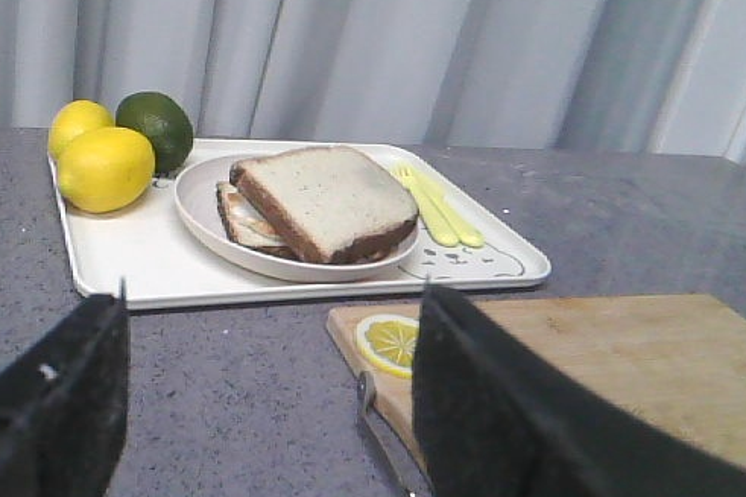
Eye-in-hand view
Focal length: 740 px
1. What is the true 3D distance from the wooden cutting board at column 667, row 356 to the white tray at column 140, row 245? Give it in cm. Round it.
37
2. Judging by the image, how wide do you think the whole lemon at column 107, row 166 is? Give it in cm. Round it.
8
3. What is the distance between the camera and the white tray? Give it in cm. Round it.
55
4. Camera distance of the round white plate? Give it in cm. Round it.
62
